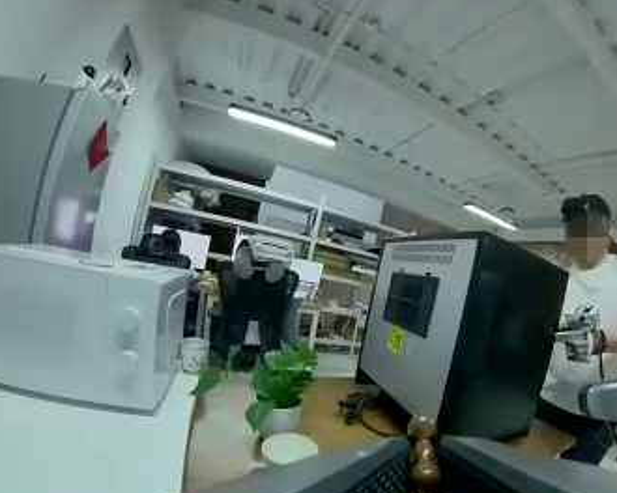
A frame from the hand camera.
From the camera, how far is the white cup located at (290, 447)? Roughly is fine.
0.36 metres
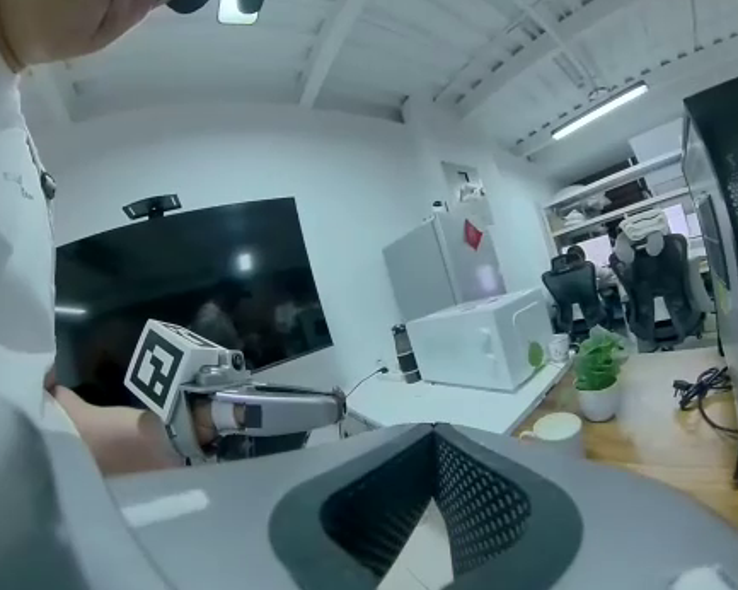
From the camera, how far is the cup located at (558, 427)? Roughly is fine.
0.31 metres
